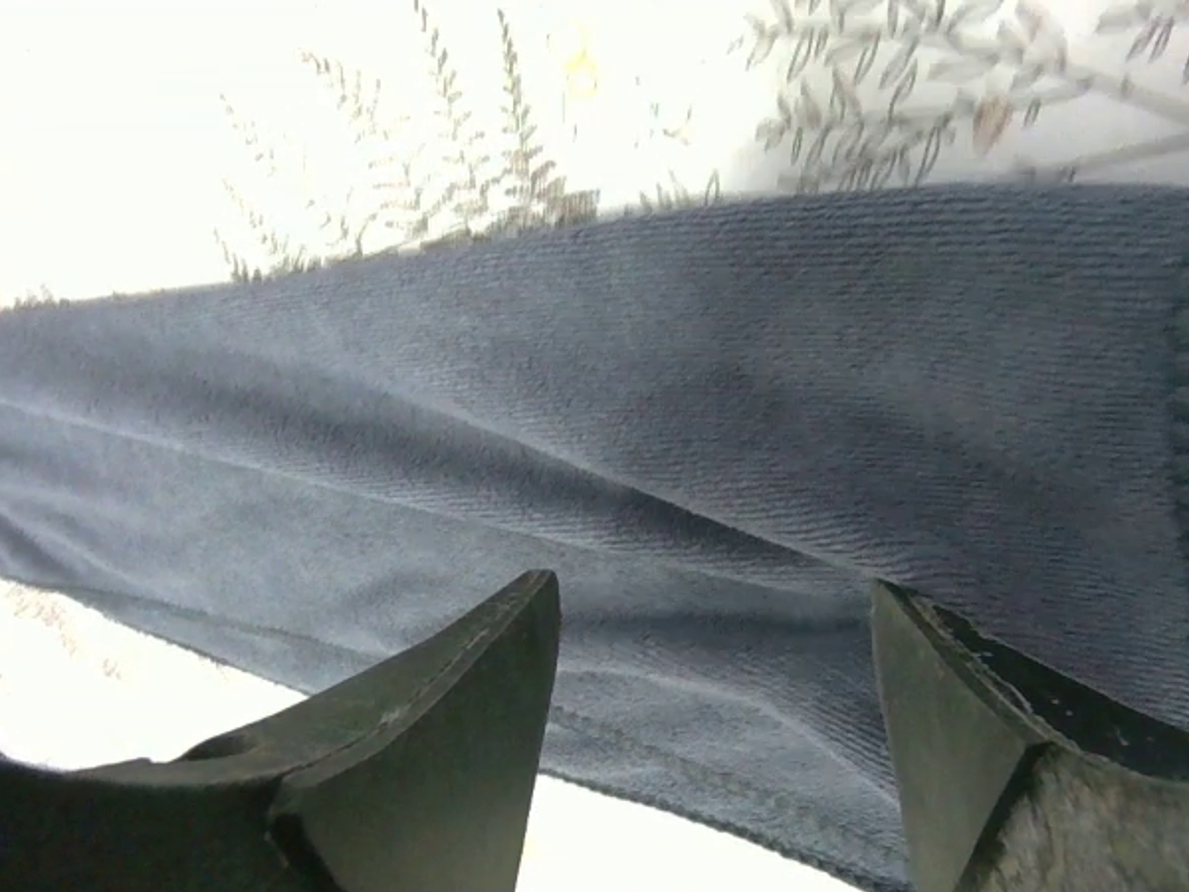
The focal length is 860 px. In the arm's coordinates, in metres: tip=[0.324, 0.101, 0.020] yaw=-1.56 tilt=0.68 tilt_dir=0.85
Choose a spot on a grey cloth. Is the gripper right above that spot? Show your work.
Grey cloth: at (732, 407)
Where the gripper would land: (761, 544)
Error right in the picture ≈ -0.006 m
Error up in the picture ≈ 0.027 m
Picture right, in the arm's axes = (cos(yaw), sin(yaw)) = (cos(-1.56), sin(-1.56)) = (0.011, -1.000)
Picture up, in the arm's axes = (-sin(yaw), cos(yaw)) = (1.000, 0.011)
Move = error right × picture right + error up × picture up = -0.006 × (0.011, -1.000) + 0.027 × (1.000, 0.011) = (0.027, 0.006) m
Goal = tip + move = (0.324, 0.101) + (0.027, 0.006) = (0.351, 0.107) m
Distance to move = √(0.027² + 0.006²) = 0.028 m
Lined up (within 0.02 m)? 0.028 ≥ 0.02, so no
